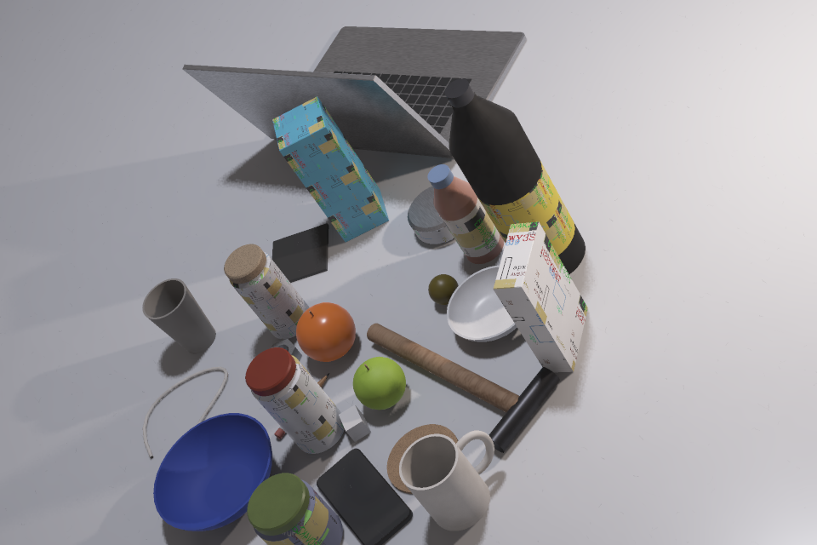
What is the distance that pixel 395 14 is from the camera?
238.1 centimetres

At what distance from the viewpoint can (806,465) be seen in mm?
1562

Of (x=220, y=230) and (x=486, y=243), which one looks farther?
(x=220, y=230)

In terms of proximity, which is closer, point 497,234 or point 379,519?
point 379,519

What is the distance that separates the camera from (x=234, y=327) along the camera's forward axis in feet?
6.831

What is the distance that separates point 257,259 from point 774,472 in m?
0.719

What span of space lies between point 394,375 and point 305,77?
1.448 ft

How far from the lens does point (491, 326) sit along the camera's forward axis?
1.870 meters

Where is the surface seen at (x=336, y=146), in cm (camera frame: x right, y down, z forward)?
(-9.5, -16.7, 197.5)

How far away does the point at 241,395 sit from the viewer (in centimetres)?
199.2

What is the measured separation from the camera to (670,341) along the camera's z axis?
1.740 meters

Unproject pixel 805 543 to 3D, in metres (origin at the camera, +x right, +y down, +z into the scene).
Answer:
(0.402, 0.275, 1.508)

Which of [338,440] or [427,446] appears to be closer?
[427,446]

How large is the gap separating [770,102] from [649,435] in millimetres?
505

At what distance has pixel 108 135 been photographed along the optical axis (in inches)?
99.22

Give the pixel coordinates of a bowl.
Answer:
(479, 309)

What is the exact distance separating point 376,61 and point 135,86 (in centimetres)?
50.5

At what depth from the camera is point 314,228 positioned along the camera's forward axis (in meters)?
2.132
